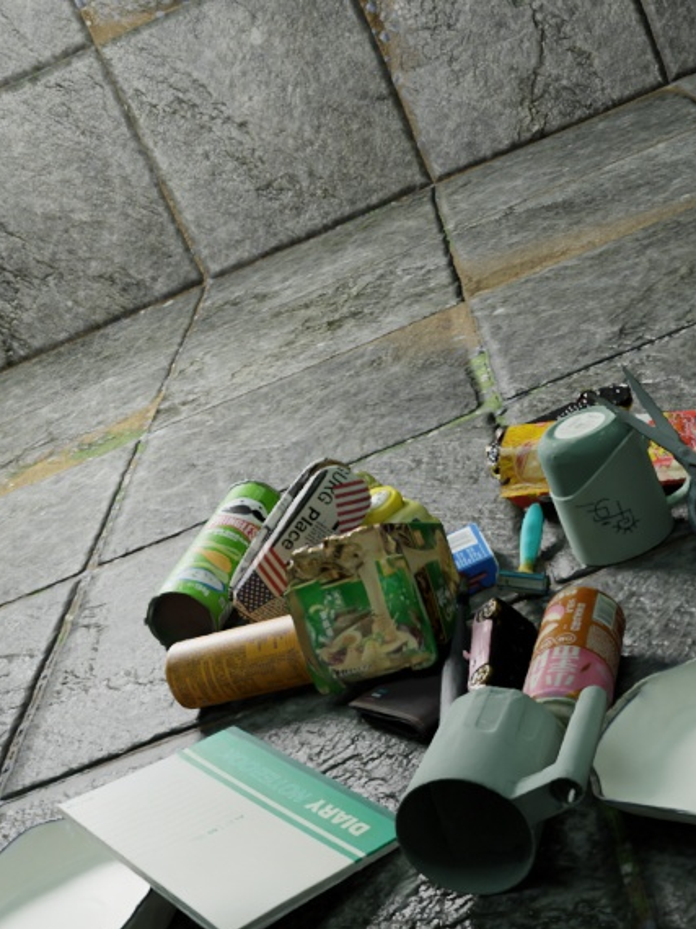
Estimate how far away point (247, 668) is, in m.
1.193
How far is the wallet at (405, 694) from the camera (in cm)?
110.5
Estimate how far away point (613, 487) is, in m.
1.144
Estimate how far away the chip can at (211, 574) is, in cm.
143.8
